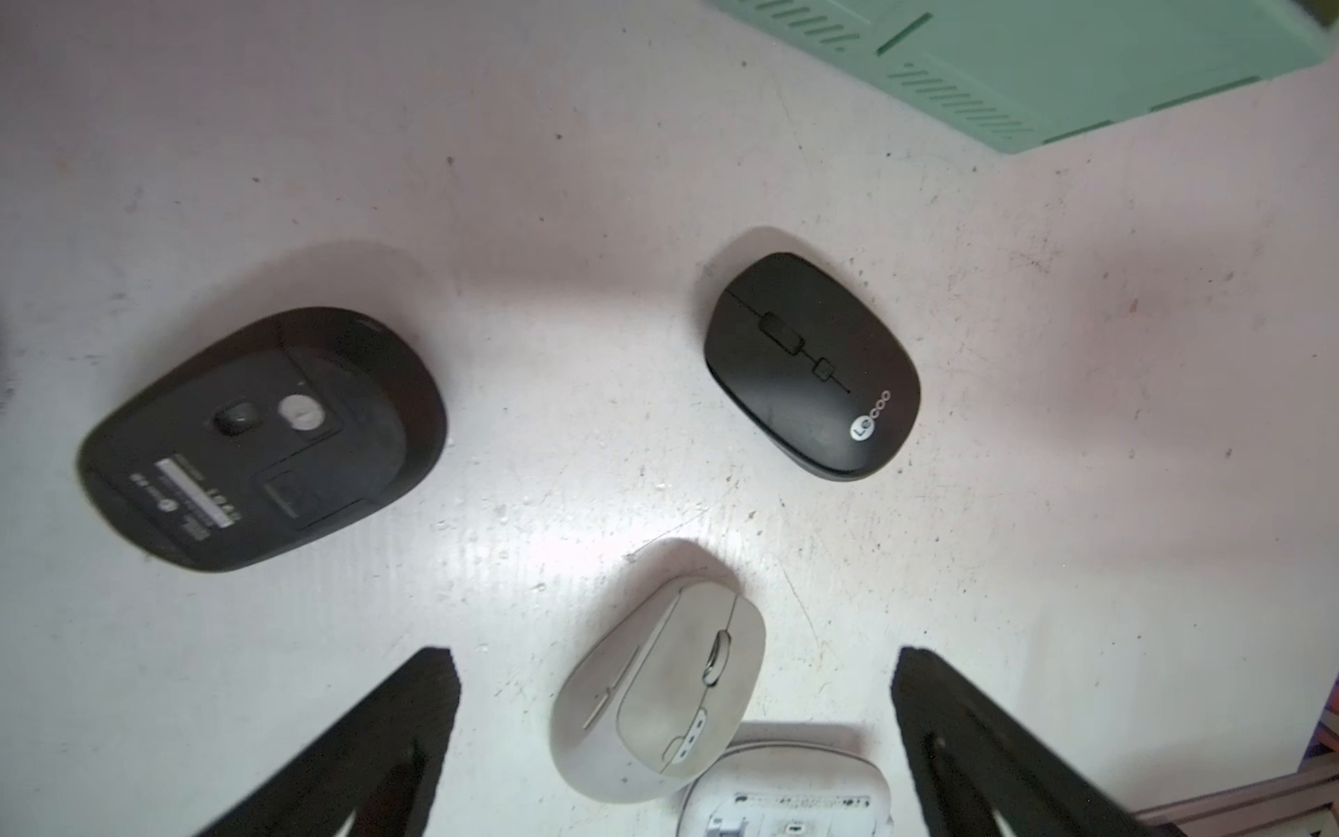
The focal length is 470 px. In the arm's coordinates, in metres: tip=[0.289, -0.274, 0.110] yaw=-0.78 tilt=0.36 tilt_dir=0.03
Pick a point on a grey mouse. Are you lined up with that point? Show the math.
Grey mouse: pixel (659, 697)
Where the gripper would land: (611, 494)
Gap right in the picture ≈ 0.012 m
Gap up in the picture ≈ -0.063 m
Picture right, in the arm's axes = (cos(yaw), sin(yaw)) = (cos(-0.78), sin(-0.78)) = (0.711, -0.703)
Picture up, in the arm's axes = (-sin(yaw), cos(yaw)) = (0.703, 0.711)
Move = gap right · picture right + gap up · picture up = 0.012 · (0.711, -0.703) + (-0.063) · (0.703, 0.711) = (-0.036, -0.053) m
New position = tip + move = (0.289, -0.274) + (-0.036, -0.053) = (0.253, -0.327) m
Length of the move = √((-0.036)² + (-0.053)²) = 0.064 m
Lined up (within 0.02 m)? 0.064 ≥ 0.02, so no
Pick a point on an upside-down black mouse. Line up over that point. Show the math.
Upside-down black mouse: pixel (260, 442)
Where the gripper would land: (611, 494)
Gap right in the picture ≈ -0.100 m
Gap up in the picture ≈ 0.037 m
Picture right, in the arm's axes = (cos(yaw), sin(yaw)) = (cos(-0.78), sin(-0.78)) = (0.711, -0.703)
Picture up, in the arm's axes = (-sin(yaw), cos(yaw)) = (0.703, 0.711)
Move = gap right · picture right + gap up · picture up = -0.100 · (0.711, -0.703) + 0.037 · (0.703, 0.711) = (-0.045, 0.097) m
New position = tip + move = (0.289, -0.274) + (-0.045, 0.097) = (0.244, -0.177) m
Length of the move = √((-0.045)² + 0.097²) = 0.107 m
Lined up already (within 0.02 m)? 0.107 ≥ 0.02, so no
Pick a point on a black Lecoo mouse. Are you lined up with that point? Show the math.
Black Lecoo mouse: pixel (811, 366)
Where the gripper would land: (611, 494)
Gap right in the picture ≈ 0.071 m
Gap up in the picture ≈ 0.049 m
Picture right, in the arm's axes = (cos(yaw), sin(yaw)) = (cos(-0.78), sin(-0.78)) = (0.711, -0.703)
Picture up, in the arm's axes = (-sin(yaw), cos(yaw)) = (0.703, 0.711)
Move = gap right · picture right + gap up · picture up = 0.071 · (0.711, -0.703) + 0.049 · (0.703, 0.711) = (0.085, -0.015) m
New position = tip + move = (0.289, -0.274) + (0.085, -0.015) = (0.374, -0.289) m
Length of the move = √(0.085² + (-0.015)²) = 0.086 m
Lined up (within 0.02 m)? 0.086 ≥ 0.02, so no
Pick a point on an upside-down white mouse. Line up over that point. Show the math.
Upside-down white mouse: pixel (791, 793)
Where the gripper would land: (611, 494)
Gap right in the picture ≈ 0.076 m
Gap up in the picture ≈ -0.136 m
Picture right, in the arm's axes = (cos(yaw), sin(yaw)) = (cos(-0.78), sin(-0.78)) = (0.711, -0.703)
Picture up, in the arm's axes = (-sin(yaw), cos(yaw)) = (0.703, 0.711)
Move = gap right · picture right + gap up · picture up = 0.076 · (0.711, -0.703) + (-0.136) · (0.703, 0.711) = (-0.042, -0.150) m
New position = tip + move = (0.289, -0.274) + (-0.042, -0.150) = (0.247, -0.424) m
Length of the move = √((-0.042)² + (-0.150)²) = 0.156 m
Lined up already (within 0.02 m)? 0.156 ≥ 0.02, so no
